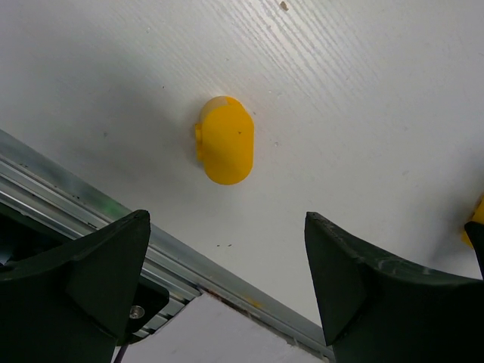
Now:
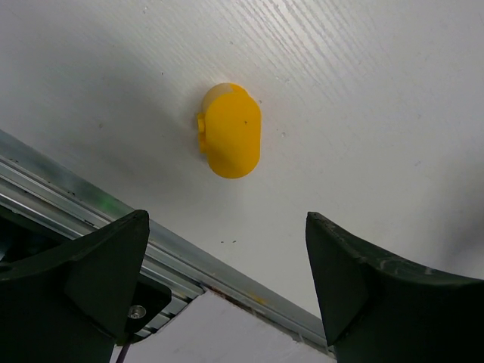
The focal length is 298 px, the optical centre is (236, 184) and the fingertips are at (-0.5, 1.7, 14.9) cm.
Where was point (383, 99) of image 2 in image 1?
[370, 112]
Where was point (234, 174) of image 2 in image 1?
[229, 180]
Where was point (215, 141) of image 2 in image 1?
[212, 149]
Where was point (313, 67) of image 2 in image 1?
[304, 82]
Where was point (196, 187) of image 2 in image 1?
[193, 192]
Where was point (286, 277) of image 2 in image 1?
[281, 282]
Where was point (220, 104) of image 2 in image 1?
[216, 116]
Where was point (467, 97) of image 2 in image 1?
[451, 111]
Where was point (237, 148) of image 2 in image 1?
[231, 156]
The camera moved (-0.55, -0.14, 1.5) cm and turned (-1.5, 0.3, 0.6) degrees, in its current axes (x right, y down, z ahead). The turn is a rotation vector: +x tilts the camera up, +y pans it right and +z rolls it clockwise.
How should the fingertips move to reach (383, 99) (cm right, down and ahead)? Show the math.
In image 1: (370, 112)
Lens distortion: small
Without the rotation = (370, 112) rotated by (1.5, -0.3, -0.6) degrees = (368, 102)
Parallax in x = 368 − 383 = -15 px
Pixels from centre = 368 − 236 = 132 px
Depth = (focal length × move right − pixels from centre × move ahead) ÷ parallax = (298 × (-0.55) − 132 × 1.5) ÷ (-15) = (-163.9 − 198) ÷ (-15) = -361.9 ÷ (-15) = 24.1 cm
Right of the camera = (x − centre x) × depth ÷ focal length = (383 − 236) × 24.1 ÷ 298 = 11.9 cm
Down from the camera = (y − centre y) × depth ÷ focal length = (99 − 184) × 24.1 ÷ 298 = -6.9 cm
From the fingertips = (right, down, depth) − fingertips = (11.9, -6.9, 24.1) − (-0.5, 1.7, 14.9) = (12.4, -8.6, 9.2) cm
Would closing now pinch that exact spot? no
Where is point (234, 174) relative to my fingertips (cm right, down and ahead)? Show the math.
In image 1: (229, 180)
Lens distortion: small
Without the rotation = (229, 180) rotated by (1.5, -0.3, -0.6) degrees = (227, 172)
Parallax in x = 227 − 234 = -7 px, too small to triangulate
Estimated depth ≈ 21.9 cm
Right of the camera = (x − centre x) × depth ÷ focal length = (234 − 236) × 21.9 ÷ 298 = -0.1 cm
Down from the camera = (y − centre y) × depth ÷ focal length = (174 − 184) × 21.9 ÷ 298 = -0.7 cm
From the fingertips = (right, down, depth) − fingertips = (-0.1, -0.7, 21.9) − (-0.5, 1.7, 14.9) = (0.4, -2.4, 7.0) cm
Would closing now pinch that exact spot? no
